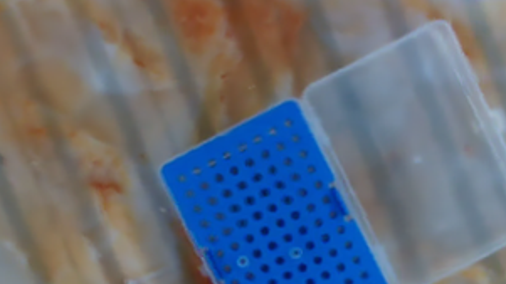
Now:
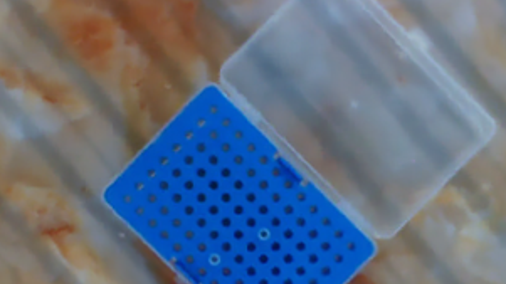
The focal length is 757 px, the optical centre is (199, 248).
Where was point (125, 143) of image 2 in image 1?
[194, 126]
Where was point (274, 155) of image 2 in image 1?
[329, 183]
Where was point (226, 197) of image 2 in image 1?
[272, 207]
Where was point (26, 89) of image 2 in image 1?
[120, 47]
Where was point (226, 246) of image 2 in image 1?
[257, 252]
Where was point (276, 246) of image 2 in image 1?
[303, 267]
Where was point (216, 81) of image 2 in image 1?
[298, 97]
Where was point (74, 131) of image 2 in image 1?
[151, 99]
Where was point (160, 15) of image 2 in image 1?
[266, 19]
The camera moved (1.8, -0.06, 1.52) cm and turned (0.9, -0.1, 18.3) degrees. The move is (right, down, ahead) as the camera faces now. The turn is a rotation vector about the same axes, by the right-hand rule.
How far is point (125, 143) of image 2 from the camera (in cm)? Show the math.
Same point in image 1: (194, 126)
Lens distortion: small
Corrected for the turn = (194, 126) rotated by (-0.9, 0.1, -18.3) degrees = (159, 145)
Parallax in x = 159 - 125 = 34 px
Pixels from centre = 159 - 199 = -40 px
Depth = (focal length × move right - pixels from centre × move ahead) / parallax = (757 × 1.8 - (-40) × 1.52) / 34 = (1362.6 - (-60.8)) / 34 = 1423.4 / 34 = 41.9 cm
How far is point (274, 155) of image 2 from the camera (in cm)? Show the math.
Same point in image 1: (329, 183)
Lens distortion: small
Corrected for the turn = (329, 183) rotated by (-0.9, 0.1, -18.3) degrees = (305, 157)
Parallax in x = 305 - 274 = 31 px
Pixels from centre = 305 - 199 = 106 px
Depth = (focal length × move right - pixels from centre × move ahead) / parallax = (757 × 1.8 - 106 × 1.52) / 31 = (1362.6 - 161.12) / 31 = 1201.48 / 31 = 38.8 cm
